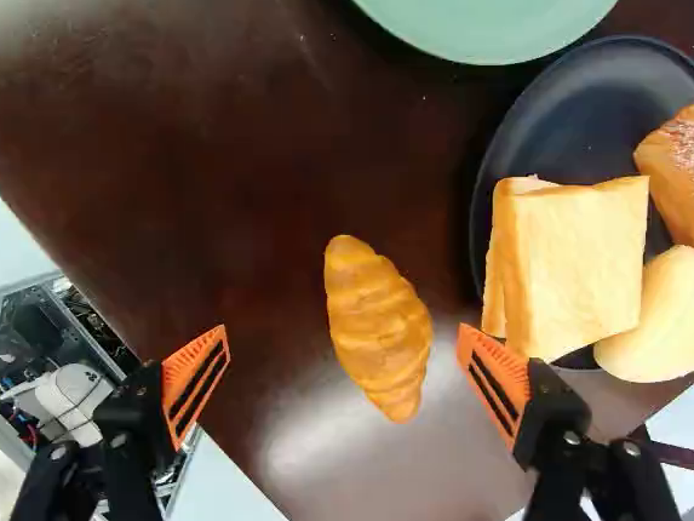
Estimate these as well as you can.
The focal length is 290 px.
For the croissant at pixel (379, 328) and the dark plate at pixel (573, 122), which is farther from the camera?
dark plate
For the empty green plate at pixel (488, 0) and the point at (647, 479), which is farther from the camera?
empty green plate at pixel (488, 0)
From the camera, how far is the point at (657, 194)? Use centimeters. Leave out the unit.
23
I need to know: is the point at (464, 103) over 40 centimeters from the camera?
Nope.
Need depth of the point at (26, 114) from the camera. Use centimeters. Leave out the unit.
16
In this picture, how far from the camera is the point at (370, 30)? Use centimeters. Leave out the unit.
18
